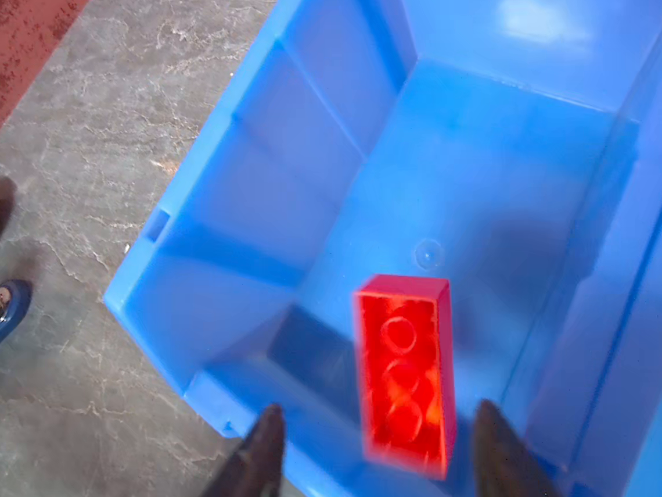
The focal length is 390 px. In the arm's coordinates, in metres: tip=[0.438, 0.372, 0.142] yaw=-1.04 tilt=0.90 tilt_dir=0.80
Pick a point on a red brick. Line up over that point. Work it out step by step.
Red brick: at (406, 375)
Going straight down, the gripper lands at: (420, 409)
Offset right in the image ≈ -0.004 m
Offset up in the image ≈ 0.011 m
Image right, in the arm's axes = (cos(yaw), sin(yaw)) = (cos(-1.04), sin(-1.04)) = (0.506, -0.862)
Image up, in the arm's axes = (-sin(yaw), cos(yaw)) = (0.862, 0.506)
Move = offset right · image right + offset up · image up = -0.004 · (0.506, -0.862) + 0.011 · (0.862, 0.506) = (0.007, 0.009) m
Target = tip + move = (0.438, 0.372) + (0.007, 0.009) = (0.445, 0.381) m
Distance to move = √(0.007² + 0.009²) = 0.011 m
Lined up to begin with (within 0.02 m)? 0.011 < 0.02, so yes
